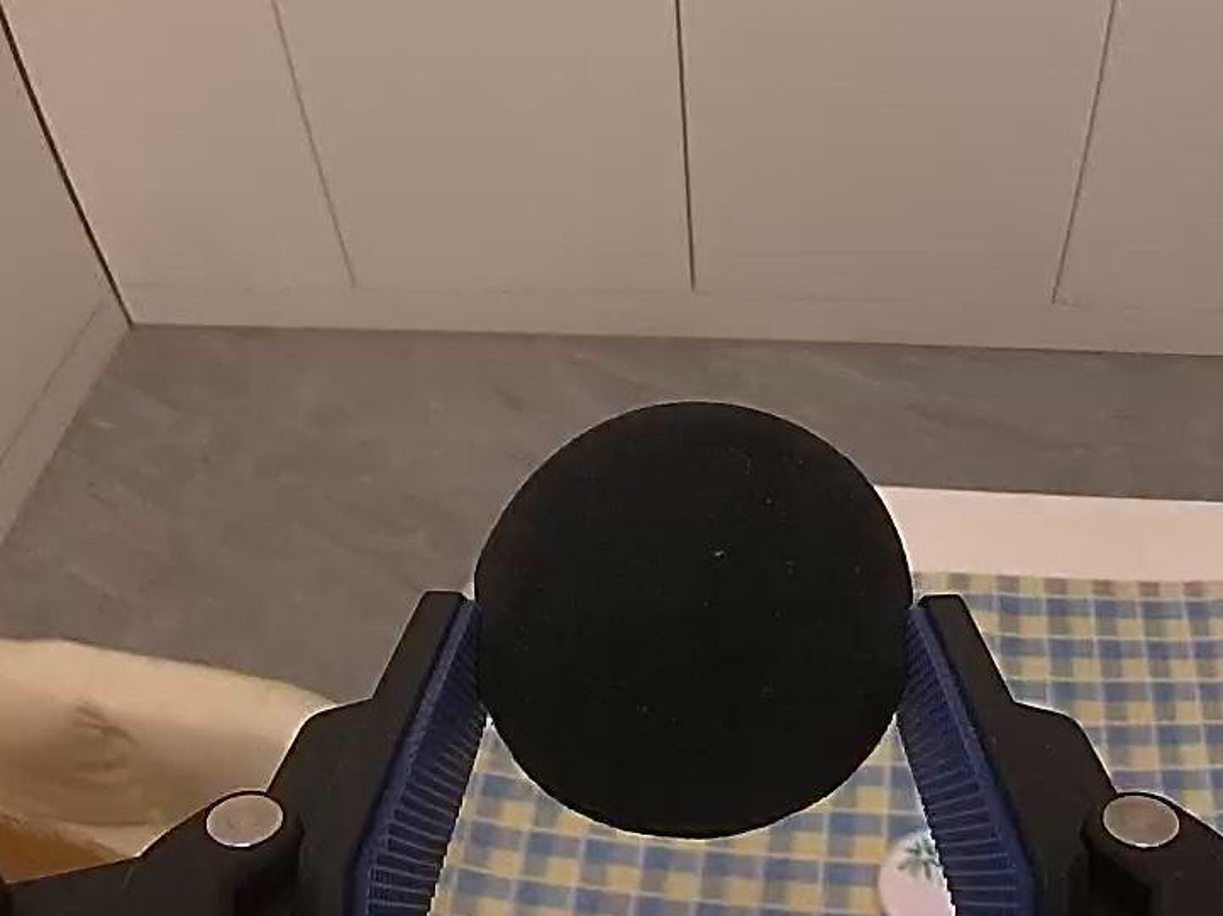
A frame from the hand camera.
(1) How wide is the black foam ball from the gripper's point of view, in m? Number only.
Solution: 0.049
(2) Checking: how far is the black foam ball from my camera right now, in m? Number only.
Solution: 0.114
